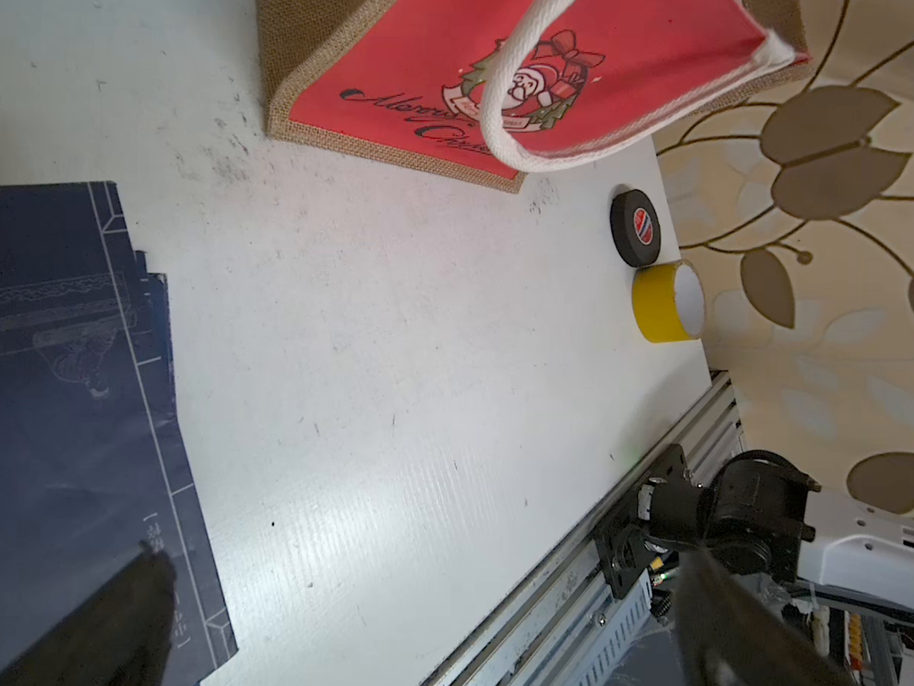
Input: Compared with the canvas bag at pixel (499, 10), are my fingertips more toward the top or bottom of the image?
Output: Bottom.
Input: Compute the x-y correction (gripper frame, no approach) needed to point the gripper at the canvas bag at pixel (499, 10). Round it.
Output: Right 4 centimetres; up 9 centimetres.
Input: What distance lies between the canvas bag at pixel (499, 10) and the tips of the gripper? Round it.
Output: About 24 centimetres.
